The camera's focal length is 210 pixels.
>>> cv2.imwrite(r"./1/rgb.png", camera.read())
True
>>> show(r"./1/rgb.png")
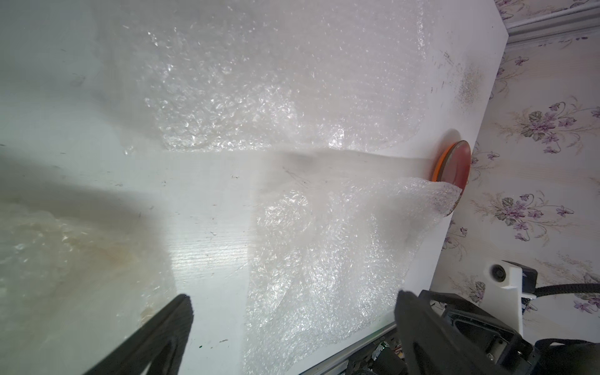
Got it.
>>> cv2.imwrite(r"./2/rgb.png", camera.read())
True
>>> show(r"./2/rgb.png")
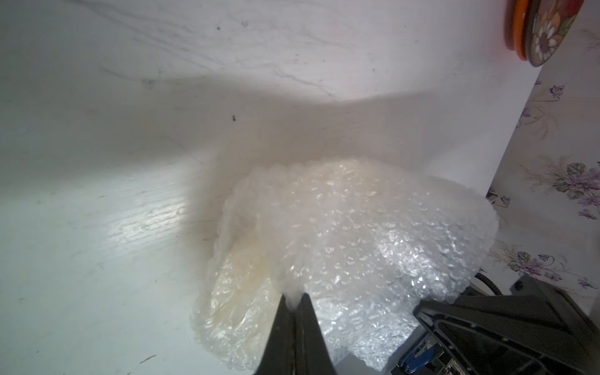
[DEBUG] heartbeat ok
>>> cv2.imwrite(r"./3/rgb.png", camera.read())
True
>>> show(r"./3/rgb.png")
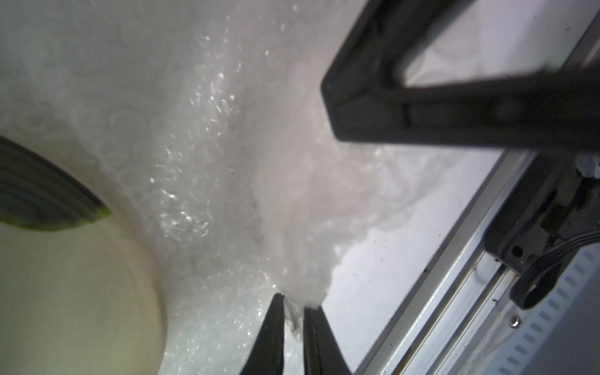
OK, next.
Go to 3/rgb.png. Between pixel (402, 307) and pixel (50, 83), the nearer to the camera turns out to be pixel (50, 83).
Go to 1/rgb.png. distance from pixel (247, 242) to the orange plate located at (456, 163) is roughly 0.483 metres
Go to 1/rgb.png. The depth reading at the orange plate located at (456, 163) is 0.466 metres.
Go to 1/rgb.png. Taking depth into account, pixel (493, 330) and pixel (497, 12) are 0.588 metres apart.
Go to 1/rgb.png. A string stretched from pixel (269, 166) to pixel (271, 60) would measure 0.096 metres.
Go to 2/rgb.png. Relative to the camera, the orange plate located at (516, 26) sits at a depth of 0.227 metres.
